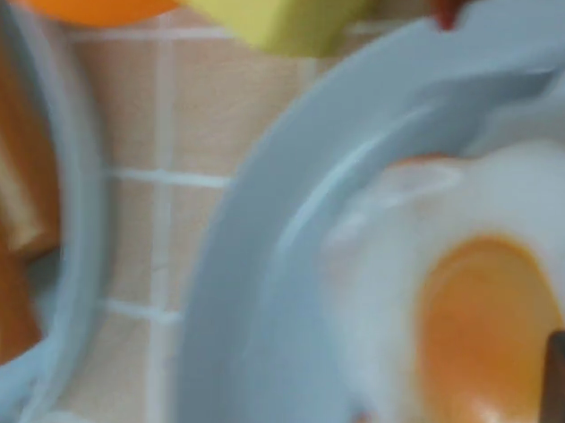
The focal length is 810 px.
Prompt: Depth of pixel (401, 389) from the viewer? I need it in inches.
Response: 5.9 in.

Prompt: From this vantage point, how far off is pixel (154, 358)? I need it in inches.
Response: 9.4 in.

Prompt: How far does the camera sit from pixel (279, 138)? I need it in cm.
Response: 18.3 cm.

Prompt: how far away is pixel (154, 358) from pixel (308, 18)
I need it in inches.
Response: 4.6 in.

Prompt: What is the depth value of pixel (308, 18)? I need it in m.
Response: 0.170 m.

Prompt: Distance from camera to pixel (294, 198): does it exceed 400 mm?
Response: No.

